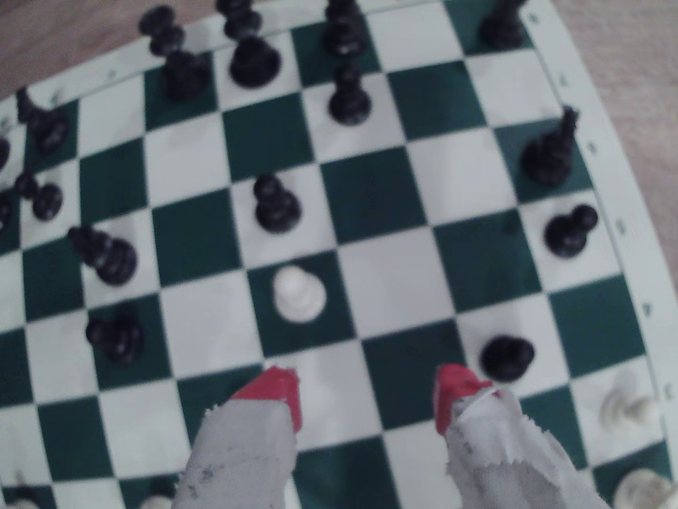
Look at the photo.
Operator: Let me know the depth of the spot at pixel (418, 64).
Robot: 0.249 meters.
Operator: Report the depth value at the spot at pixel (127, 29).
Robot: 0.270 meters.
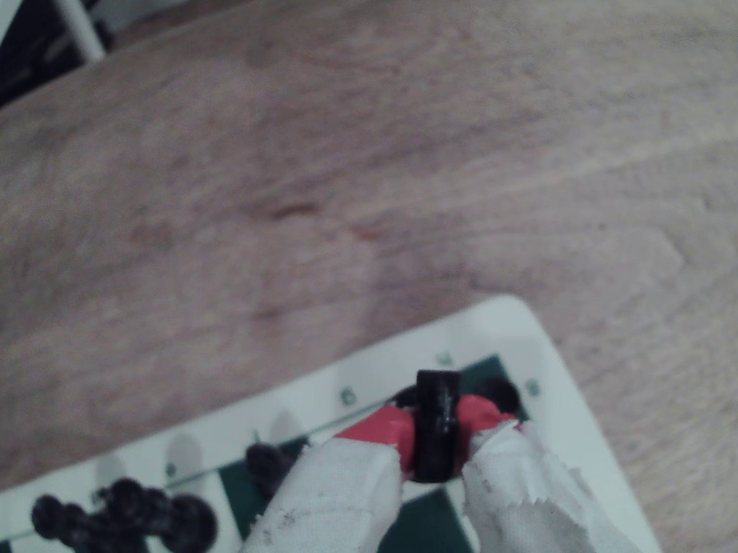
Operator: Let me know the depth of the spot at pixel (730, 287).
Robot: 0.230 meters.
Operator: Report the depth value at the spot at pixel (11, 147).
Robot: 0.340 meters.
